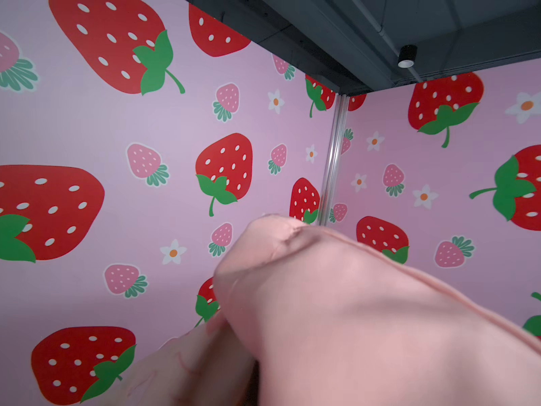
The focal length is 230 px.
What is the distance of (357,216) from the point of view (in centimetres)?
78.7

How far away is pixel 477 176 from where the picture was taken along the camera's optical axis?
0.53 m

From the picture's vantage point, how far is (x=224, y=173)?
0.63 metres

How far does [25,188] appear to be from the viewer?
412 mm

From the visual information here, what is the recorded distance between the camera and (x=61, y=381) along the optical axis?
1.561ft

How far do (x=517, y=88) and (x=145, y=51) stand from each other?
79.7cm

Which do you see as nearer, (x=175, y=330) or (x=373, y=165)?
(x=175, y=330)

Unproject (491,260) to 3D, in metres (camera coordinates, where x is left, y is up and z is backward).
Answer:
(-0.522, -0.127, -0.509)

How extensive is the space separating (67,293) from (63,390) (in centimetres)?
20.4

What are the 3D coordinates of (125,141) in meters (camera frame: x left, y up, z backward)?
(0.301, 0.117, -0.491)

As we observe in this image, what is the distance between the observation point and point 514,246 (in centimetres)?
48.1

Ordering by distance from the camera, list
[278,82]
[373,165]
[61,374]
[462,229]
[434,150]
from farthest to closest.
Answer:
[373,165]
[278,82]
[434,150]
[462,229]
[61,374]

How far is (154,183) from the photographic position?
0.53m

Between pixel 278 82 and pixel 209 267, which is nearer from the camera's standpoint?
pixel 209 267

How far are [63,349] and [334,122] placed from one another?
0.95 metres

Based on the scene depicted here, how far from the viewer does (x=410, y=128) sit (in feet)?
2.15

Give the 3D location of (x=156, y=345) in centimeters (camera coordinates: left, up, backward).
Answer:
(29.5, -34.5, -58.4)

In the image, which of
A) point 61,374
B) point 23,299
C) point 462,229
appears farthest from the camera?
point 462,229

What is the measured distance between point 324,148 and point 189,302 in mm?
655

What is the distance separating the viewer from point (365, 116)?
30.54 inches

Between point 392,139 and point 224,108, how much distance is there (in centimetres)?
50.8

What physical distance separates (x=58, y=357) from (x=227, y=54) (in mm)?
731

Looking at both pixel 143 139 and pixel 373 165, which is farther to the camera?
pixel 373 165
